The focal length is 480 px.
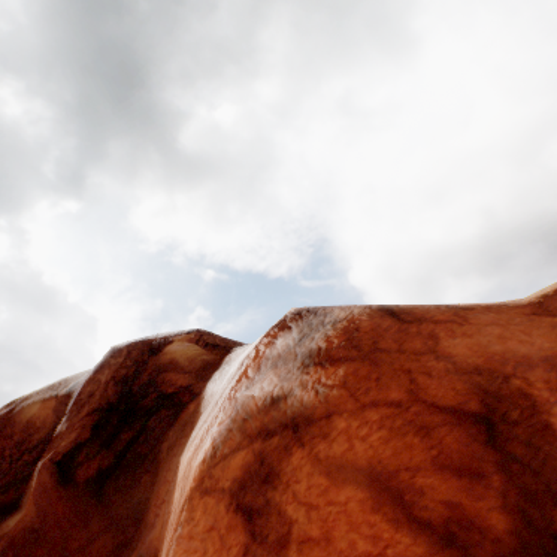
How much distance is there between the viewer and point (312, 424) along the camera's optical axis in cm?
342

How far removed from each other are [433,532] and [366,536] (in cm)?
37

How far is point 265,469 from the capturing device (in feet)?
10.9

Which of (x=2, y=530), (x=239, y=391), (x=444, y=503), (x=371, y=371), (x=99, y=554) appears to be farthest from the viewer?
(x=2, y=530)

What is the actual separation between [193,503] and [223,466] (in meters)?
0.37

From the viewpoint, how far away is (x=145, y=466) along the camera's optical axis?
6.21 metres

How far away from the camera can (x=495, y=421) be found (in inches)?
120

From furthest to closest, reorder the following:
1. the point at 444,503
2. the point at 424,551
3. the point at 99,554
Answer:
the point at 99,554 > the point at 444,503 > the point at 424,551

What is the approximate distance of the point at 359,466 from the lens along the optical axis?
118 inches

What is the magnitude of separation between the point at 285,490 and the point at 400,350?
1.53 meters

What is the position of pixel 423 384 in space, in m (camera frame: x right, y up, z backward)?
(1.07, -0.82, -3.57)

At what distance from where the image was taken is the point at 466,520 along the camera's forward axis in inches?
96.3

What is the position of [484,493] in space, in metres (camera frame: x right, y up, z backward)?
(1.11, -1.19, -2.56)

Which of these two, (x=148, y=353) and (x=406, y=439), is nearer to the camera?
(x=406, y=439)

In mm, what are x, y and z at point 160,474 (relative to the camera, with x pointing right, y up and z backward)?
(-1536, -2571, -5816)

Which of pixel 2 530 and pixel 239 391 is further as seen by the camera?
pixel 2 530

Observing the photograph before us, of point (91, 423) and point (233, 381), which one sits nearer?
point (233, 381)

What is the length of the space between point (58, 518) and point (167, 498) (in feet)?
7.71

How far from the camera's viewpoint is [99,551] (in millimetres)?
5419

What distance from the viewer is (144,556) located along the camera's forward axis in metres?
4.67

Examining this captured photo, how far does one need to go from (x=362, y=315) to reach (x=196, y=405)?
2829 mm

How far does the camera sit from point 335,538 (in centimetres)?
268

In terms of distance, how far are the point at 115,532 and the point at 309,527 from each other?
400 cm
